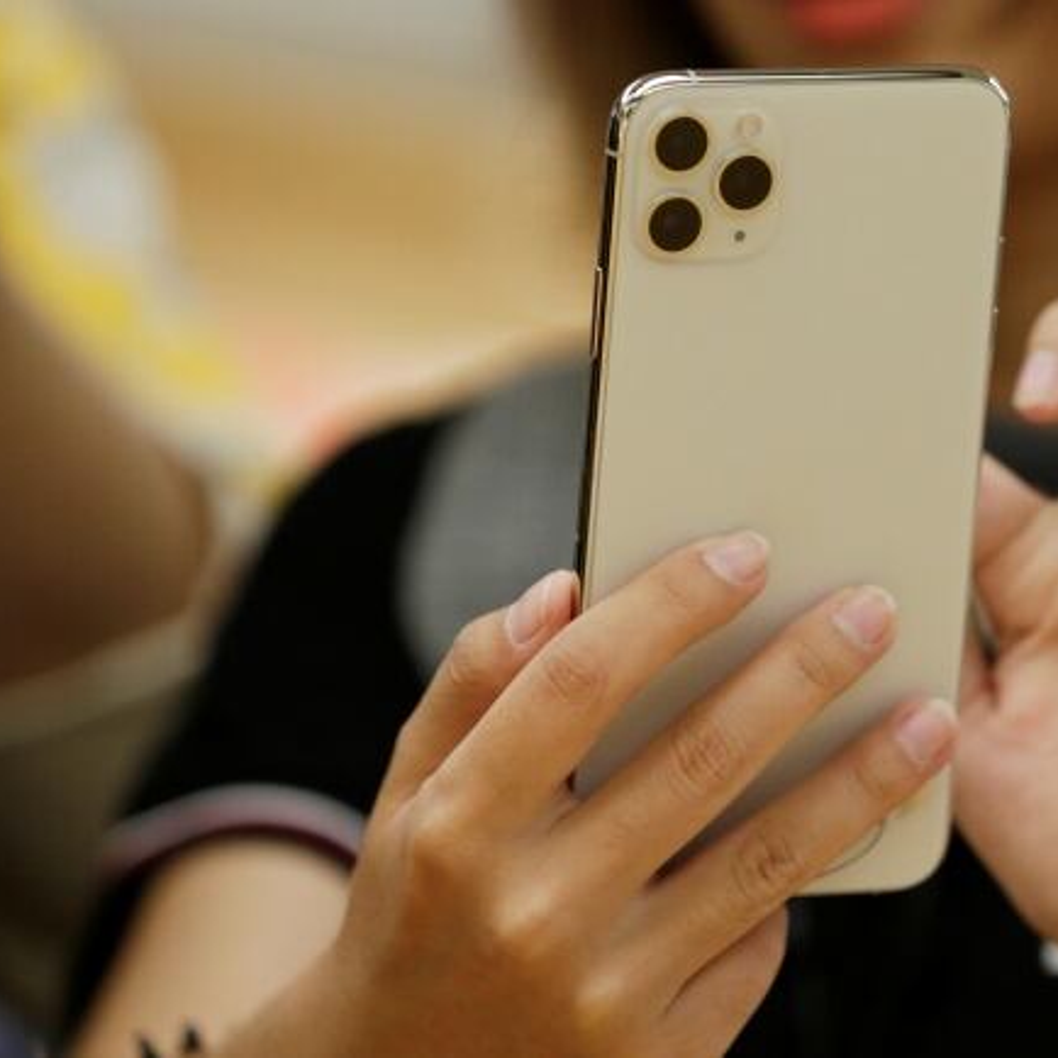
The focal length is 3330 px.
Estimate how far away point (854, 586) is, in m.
0.661
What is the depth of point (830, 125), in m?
0.638
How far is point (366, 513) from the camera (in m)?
0.948
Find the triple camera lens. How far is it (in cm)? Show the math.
Position in the image: (730, 186)
Edge pixels: (652, 240), (742, 154)
Span in the image = sqrt((742 - 652)**2 + (240 - 154)**2) = 124 px
Physical span ~ 2.4 cm
Depth = focal length * physical span / span in the image = 3330 * 2.4 / 124 = 64.5 cm
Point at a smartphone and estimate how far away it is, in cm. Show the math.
Position in the image: (803, 383)
Edge pixels: (795, 76), (810, 888)
Span in the image = sqrt((810 - 795)**2 + (888 - 76)**2) = 812 px
Physical span ~ 15.7 cm
Depth = focal length * physical span / span in the image = 3330 * 15.7 / 812 = 64.4 cm
